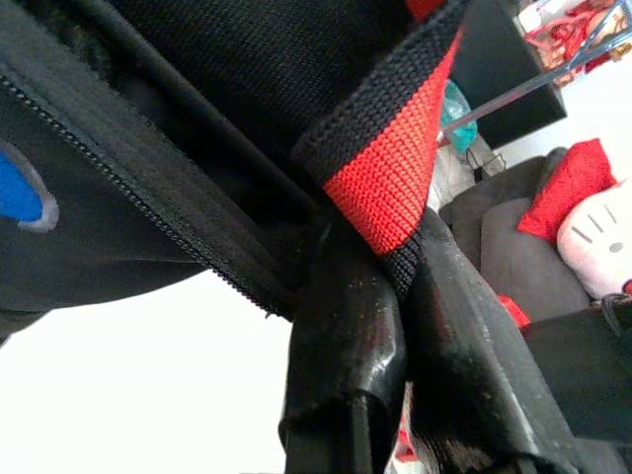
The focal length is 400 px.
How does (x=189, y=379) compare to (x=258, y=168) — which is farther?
(x=189, y=379)

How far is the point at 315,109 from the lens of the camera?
79 mm

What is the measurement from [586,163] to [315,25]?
139.3 centimetres

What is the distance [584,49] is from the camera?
0.868m

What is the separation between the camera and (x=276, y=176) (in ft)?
0.300

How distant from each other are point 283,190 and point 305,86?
0.024 m

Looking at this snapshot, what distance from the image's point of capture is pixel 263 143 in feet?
0.289

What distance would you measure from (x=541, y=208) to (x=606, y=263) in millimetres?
230

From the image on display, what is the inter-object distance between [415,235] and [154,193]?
1.72 inches

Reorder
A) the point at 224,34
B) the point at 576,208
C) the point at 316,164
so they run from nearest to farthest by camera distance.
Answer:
the point at 316,164 < the point at 224,34 < the point at 576,208

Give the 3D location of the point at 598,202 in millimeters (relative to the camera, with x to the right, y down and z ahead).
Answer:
(799, -82, 1128)

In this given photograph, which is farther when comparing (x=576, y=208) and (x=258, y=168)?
(x=576, y=208)

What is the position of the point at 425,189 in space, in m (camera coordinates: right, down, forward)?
(0.016, -0.006, 0.060)

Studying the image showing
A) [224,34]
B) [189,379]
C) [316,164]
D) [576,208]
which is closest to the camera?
[316,164]

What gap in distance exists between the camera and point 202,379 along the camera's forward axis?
30.35 inches

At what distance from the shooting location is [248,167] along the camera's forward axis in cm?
9.1

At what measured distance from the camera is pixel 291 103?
8.0cm

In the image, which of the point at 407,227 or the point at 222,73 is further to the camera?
the point at 222,73

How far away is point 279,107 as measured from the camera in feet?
0.268

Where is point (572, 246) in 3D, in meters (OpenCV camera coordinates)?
(0.741, 0.042, 1.156)

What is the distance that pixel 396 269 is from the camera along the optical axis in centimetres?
6.2

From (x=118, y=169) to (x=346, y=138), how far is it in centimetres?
3.8

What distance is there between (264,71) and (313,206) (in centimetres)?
3.1
